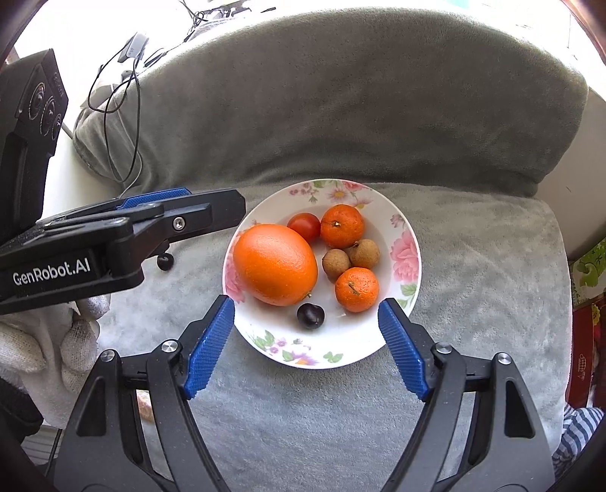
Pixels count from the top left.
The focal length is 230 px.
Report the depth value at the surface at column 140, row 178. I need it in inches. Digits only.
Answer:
15.4
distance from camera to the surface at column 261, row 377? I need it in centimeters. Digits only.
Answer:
18.9
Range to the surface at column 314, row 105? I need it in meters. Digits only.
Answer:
0.210
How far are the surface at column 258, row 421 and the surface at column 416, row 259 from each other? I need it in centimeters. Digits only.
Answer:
20.5
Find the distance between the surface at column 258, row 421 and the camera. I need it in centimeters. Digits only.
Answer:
16.5
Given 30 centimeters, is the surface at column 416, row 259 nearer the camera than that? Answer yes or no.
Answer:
Yes.
